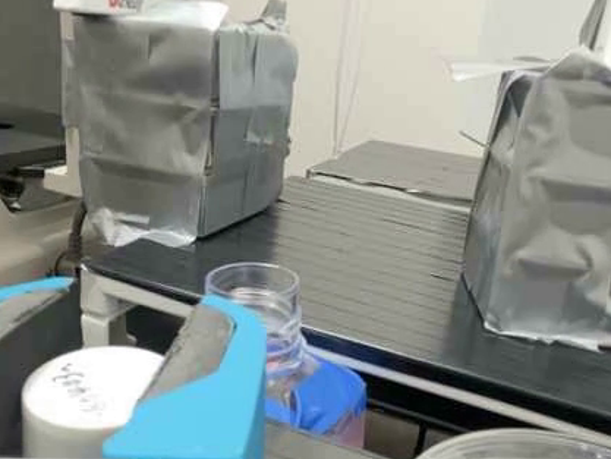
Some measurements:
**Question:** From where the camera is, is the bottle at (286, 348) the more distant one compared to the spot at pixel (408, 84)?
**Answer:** nope

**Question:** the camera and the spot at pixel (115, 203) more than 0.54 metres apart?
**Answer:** nope

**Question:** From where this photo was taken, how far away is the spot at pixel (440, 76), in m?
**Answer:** About 1.009 metres from the camera.

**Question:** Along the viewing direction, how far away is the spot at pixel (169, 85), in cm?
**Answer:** 34.3 centimetres or so.

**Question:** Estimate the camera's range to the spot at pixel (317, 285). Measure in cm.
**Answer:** The depth is 32.1 centimetres.

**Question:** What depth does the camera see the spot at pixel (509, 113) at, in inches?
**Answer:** The depth is 11.9 inches.

